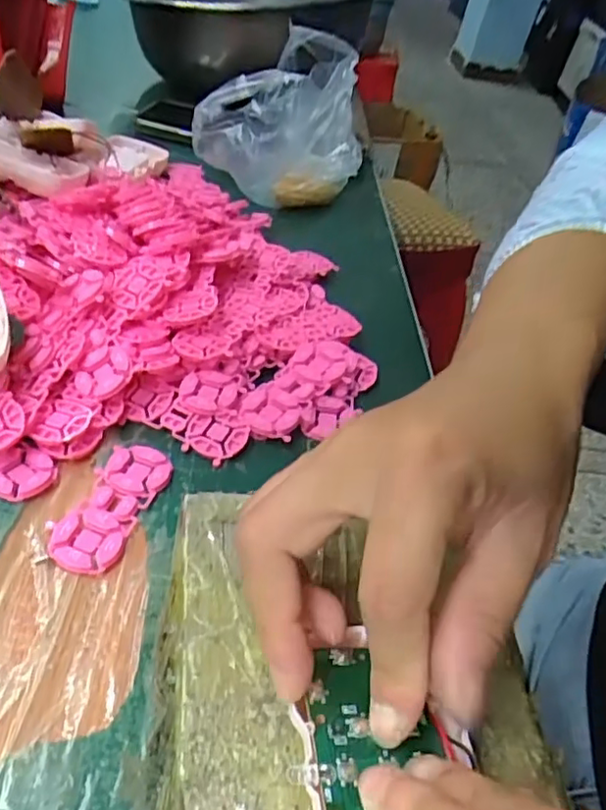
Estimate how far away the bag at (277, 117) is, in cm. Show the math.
Edges: (291, 27), (291, 208)
Real size ≈ 15.3 cm
Apparent size = 208 - 27 = 181 px
Focal length ≈ 610 px
Distance from the camera = focal length * real size / apparent size = 610 * 15.3 / 181 = 51.6 cm
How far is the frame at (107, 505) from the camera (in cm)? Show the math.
Edges: (151, 446), (67, 572)
Real size ≈ 6.9 cm
Apparent size = sqrt((151 - 67)^2 + (572 - 446)^2) = 151 px
Distance from the camera = focal length * real size / apparent size = 610 * 6.9 / 151 = 27.9 cm
